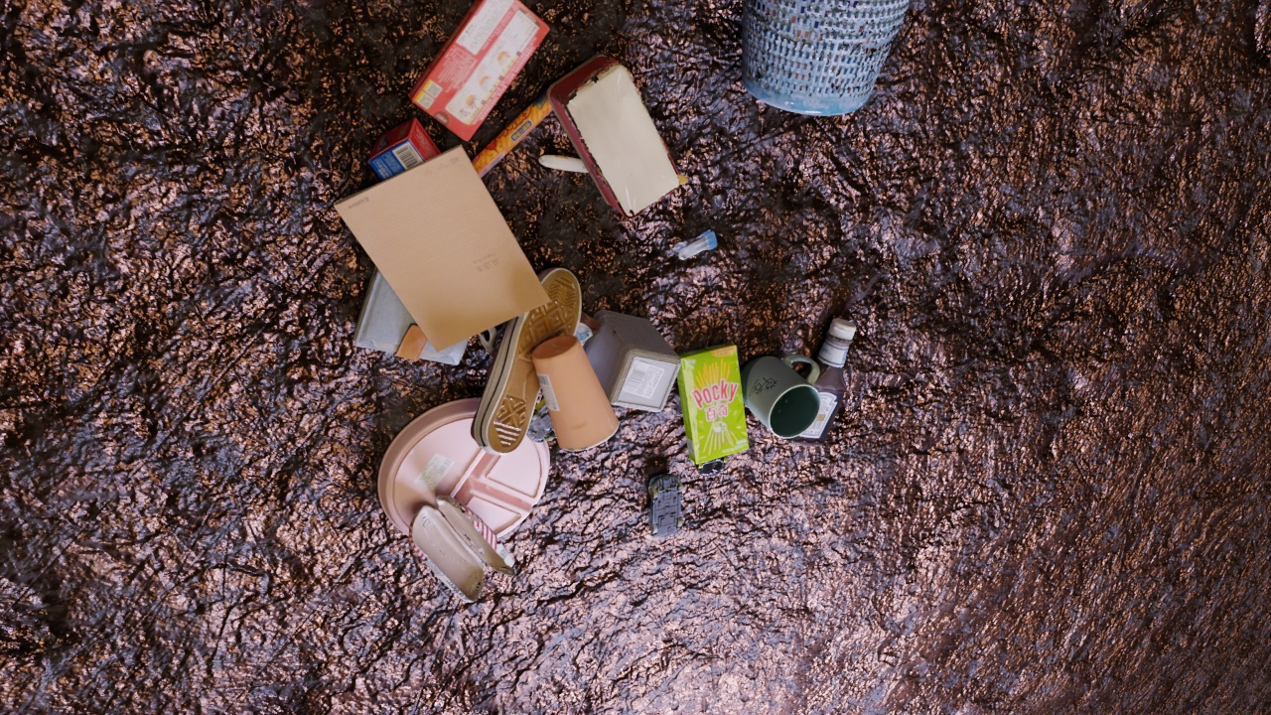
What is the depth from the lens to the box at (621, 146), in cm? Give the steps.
Opposite edges: (577, 68), (653, 203)
True size parallel to the image plane ≈ 17.4 cm
Apparent size = √((653 − 577)² + (203 − 68)²) = 155 px
Focal length ≈ 910 px
Depth = focal length × true size ÷ apparent size = 910 × 17.4 ÷ 155 = 102.2 cm
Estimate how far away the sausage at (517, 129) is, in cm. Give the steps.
Opposite edges: (476, 169), (549, 100)
True size parallel to the image plane ≈ 11.3 cm
Apparent size = √((549 − 476)² + (169 − 100)²) = 100 px
Depth = focal length × true size ÷ apparent size = 910 × 11.3 ÷ 100 = 102.8 cm
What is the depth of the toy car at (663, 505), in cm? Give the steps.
Opposite edges: (662, 473), (666, 536)
True size parallel to the image plane ≈ 9.3 cm
Apparent size = √((666 − 662)² + (536 − 473)²) = 63 px
Depth = focal length × true size ÷ apparent size = 910 × 9.3 ÷ 63 = 134.3 cm
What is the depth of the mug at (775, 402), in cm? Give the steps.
Opposite edges: (788, 356), (788, 438)
True size parallel to the image plane ≈ 11.6 cm
Apparent size = 438 − 356 = 82 px
Depth = focal length × true size ÷ apparent size = 910 × 11.6 ÷ 82 = 128.7 cm
